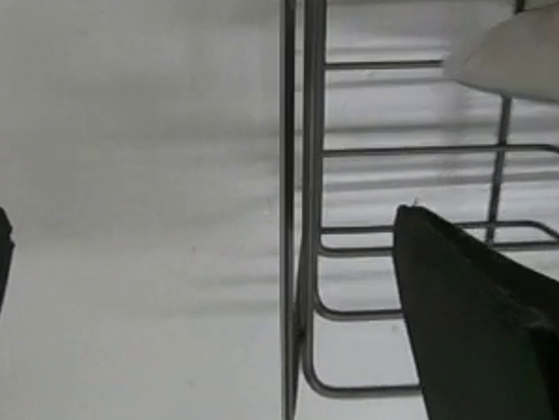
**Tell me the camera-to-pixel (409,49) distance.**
I'd estimate 25.6 cm.

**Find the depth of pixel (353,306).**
The depth is 31.1 cm.

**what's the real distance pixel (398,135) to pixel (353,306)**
They're about 7.8 cm apart.

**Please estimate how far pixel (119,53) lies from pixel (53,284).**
I get 10.1 cm.

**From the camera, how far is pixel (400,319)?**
31.6 cm, roughly.

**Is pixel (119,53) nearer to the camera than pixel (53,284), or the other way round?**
That's pixel (119,53).

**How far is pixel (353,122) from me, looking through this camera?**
About 26.8 cm.

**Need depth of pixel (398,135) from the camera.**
27.3 cm from the camera.

